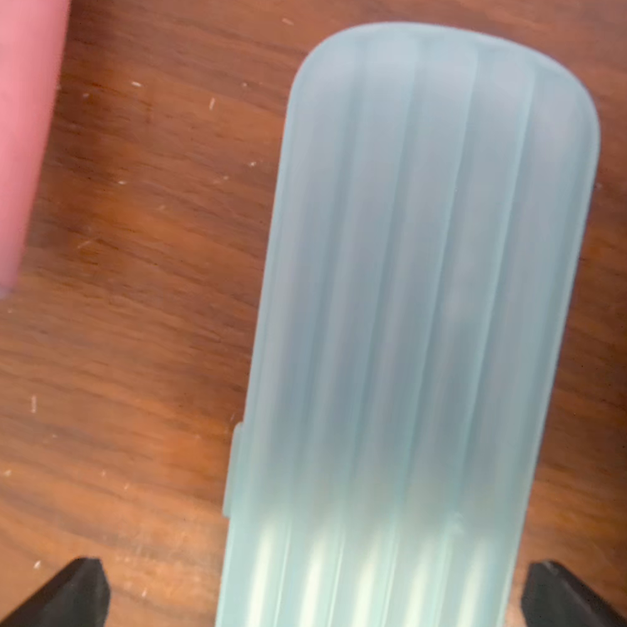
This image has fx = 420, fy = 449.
Query: To back off from the teal case at (441, 149), should the gripper slide right or left?
Result: Left
Query: Does moving the gripper forward 4 inches result in the fingertips passing the teal case at (441, 149)? Return a boolean.
Result: True
Query: Should the gripper go up or down in the frame to retreat from the teal case at (441, 149)?
Result: Down
